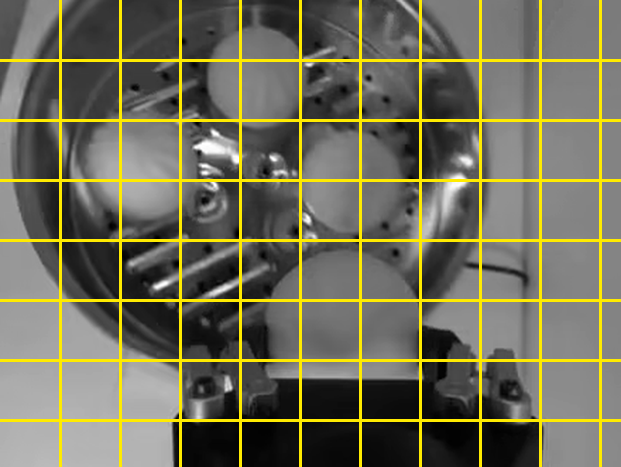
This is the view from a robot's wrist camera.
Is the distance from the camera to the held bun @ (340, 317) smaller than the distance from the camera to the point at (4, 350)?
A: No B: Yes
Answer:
B
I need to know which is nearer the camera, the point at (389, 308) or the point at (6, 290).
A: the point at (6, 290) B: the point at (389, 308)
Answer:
B
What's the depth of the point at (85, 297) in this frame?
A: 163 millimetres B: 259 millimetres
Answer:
B
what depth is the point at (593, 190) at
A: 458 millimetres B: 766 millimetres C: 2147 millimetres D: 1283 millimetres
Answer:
A
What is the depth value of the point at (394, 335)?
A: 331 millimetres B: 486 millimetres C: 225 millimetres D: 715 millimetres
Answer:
C
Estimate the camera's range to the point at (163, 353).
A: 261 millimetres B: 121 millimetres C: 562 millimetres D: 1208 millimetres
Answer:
A
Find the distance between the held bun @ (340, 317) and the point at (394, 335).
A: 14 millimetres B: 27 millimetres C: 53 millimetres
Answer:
B
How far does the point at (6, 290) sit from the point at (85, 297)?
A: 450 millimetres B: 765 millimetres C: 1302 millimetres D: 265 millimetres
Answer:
D
